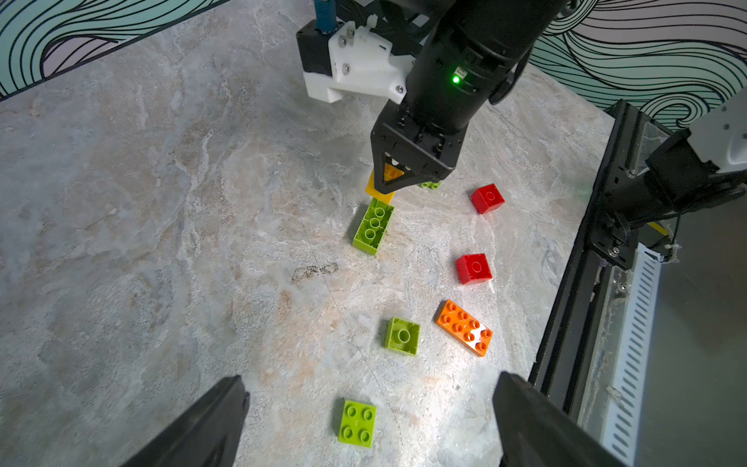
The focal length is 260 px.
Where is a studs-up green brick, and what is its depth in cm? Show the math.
Pixel: (357, 423)
Edge pixels: (341, 421), (374, 427)
Apparent size = √((374 - 341)² + (427 - 421)²) = 34 px
Actual size ≈ 3.3 cm
Distance from the camera = focal length × actual size / apparent size = 260 × 3.3 / 34 = 25.2 cm
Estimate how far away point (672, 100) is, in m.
0.54
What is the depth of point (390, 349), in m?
0.29
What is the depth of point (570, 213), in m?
0.42
